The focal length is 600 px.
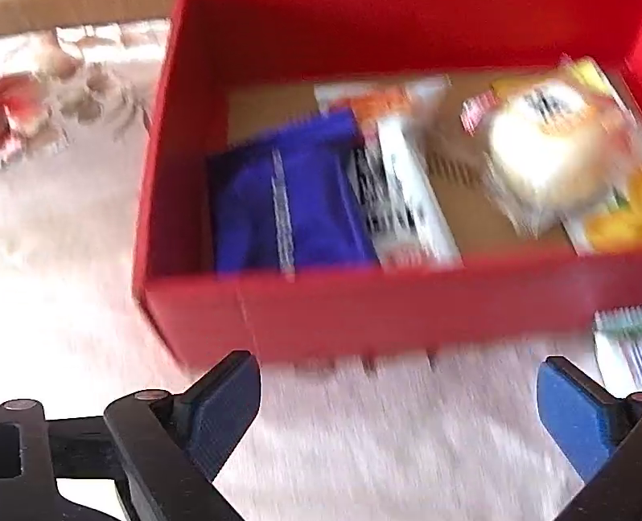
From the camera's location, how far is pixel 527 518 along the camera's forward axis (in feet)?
0.698

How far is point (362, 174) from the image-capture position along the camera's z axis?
0.886ft

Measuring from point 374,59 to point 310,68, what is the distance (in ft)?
0.121

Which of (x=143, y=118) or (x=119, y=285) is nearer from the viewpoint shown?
(x=119, y=285)

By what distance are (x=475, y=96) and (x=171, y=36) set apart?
17.3 centimetres

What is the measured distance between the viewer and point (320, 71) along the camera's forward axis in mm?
337

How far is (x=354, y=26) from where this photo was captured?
0.315 metres

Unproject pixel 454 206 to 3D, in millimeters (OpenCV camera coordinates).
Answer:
(65, -26, 289)

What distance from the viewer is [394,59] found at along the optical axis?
1.092 ft

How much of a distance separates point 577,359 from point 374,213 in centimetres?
11.1

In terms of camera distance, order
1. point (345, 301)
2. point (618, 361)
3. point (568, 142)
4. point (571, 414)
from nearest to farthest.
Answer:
point (571, 414)
point (345, 301)
point (618, 361)
point (568, 142)

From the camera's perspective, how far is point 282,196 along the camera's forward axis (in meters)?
0.266

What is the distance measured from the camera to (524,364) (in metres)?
0.247

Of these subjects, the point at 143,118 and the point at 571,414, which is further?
the point at 143,118

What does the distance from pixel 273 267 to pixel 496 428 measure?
0.372ft

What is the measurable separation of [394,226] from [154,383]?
0.123m

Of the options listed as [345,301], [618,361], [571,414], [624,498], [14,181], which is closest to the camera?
[624,498]

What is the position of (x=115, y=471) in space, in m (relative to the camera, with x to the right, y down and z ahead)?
(-0.036, 0.036, 0.094)

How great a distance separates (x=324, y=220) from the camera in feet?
0.834

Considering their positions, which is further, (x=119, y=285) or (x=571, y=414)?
(x=119, y=285)

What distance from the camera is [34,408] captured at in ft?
0.306

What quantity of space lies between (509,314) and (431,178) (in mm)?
98

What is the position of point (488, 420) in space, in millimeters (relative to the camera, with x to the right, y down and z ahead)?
(67, 67, 235)
